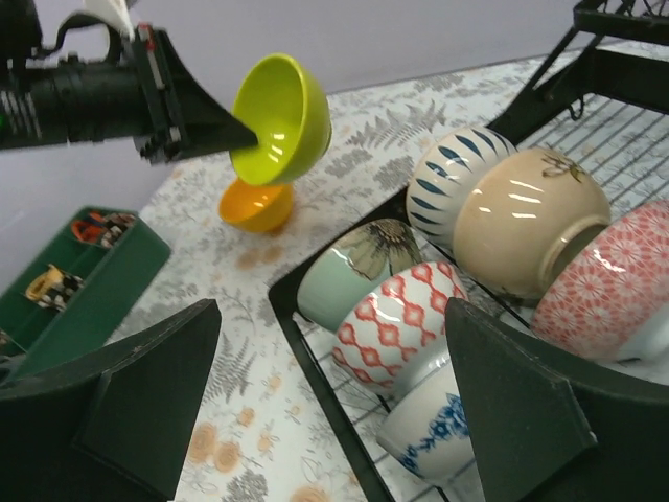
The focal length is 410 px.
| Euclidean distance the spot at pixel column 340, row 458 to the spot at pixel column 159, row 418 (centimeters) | 28 |
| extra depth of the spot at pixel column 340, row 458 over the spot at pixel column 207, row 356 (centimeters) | 21 |
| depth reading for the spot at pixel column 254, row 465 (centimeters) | 38 |
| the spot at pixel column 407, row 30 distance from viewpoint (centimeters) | 63 |
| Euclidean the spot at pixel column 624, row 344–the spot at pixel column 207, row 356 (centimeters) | 23 |
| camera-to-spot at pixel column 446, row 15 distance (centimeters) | 58 |
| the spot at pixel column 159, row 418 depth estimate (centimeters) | 10 |
